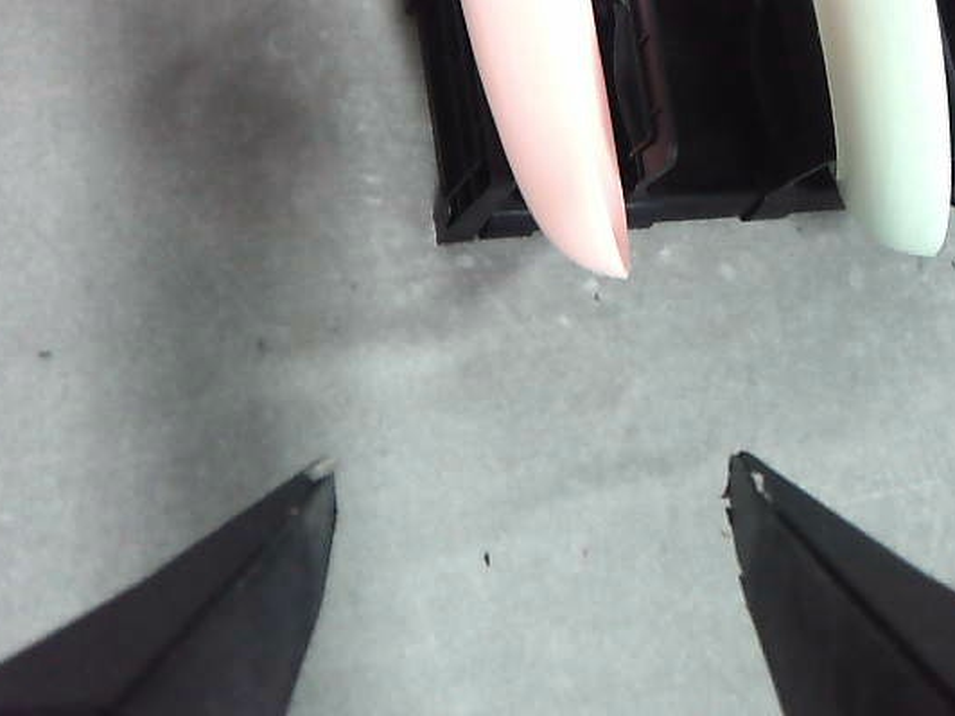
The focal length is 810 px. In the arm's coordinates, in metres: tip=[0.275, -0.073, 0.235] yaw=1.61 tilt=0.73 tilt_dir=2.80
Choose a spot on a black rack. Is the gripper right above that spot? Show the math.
Black rack: at (713, 70)
Going straight down, the gripper lands at: (363, 524)
Gap right in the picture ≈ 0.158 m
Gap up in the picture ≈ 0.217 m
Picture right, in the arm's axes = (cos(yaw), sin(yaw)) = (cos(1.61), sin(1.61)) = (-0.039, 0.999)
Picture up, in the arm's axes = (-sin(yaw), cos(yaw)) = (-0.999, -0.039)
Move = gap right · picture right + gap up · picture up = 0.158 · (-0.039, 0.999) + 0.217 · (-0.999, -0.039) = (-0.223, 0.149) m
New position = tip + move = (0.275, -0.073) + (-0.223, 0.149) = (0.052, 0.076) m
Distance to move = √((-0.223)² + 0.149²) = 0.268 m
Lined up (within 0.02 m)? 0.268 ≥ 0.02, so no
